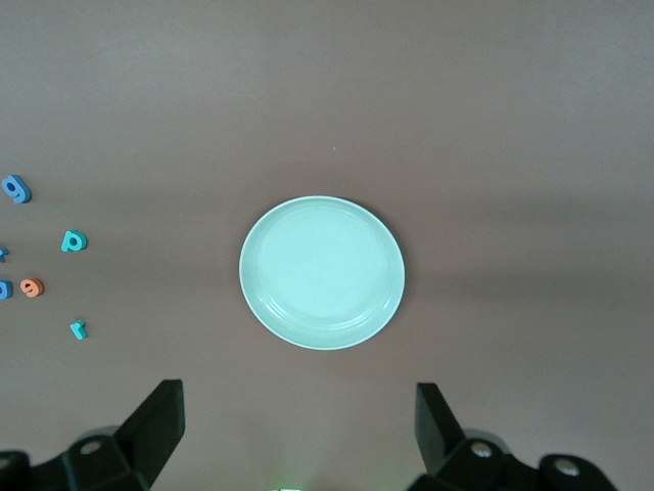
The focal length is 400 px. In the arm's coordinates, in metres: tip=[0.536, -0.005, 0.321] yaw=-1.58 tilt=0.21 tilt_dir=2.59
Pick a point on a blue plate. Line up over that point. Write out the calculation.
Blue plate: at (321, 270)
Going straight down, the gripper lands at: (346, 218)
Offset right in the image ≈ -0.031 m
Offset up in the image ≈ -0.066 m
Image right, in the arm's axes = (cos(yaw), sin(yaw)) = (cos(-1.58), sin(-1.58)) = (-0.009, -1.000)
Image up, in the arm's axes = (-sin(yaw), cos(yaw)) = (1.000, -0.009)
Move = offset right × image right + offset up × image up = -0.031 × (-0.009, -1.000) + (-0.066) × (1.000, -0.009) = (-0.066, 0.032) m
Goal = tip + move = (0.536, -0.005) + (-0.066, 0.032) = (0.470, 0.027) m
Distance to move = √((-0.066)² + 0.032²) = 0.073 m
Already lined up (within 0.02 m)? 0.073 ≥ 0.02, so no
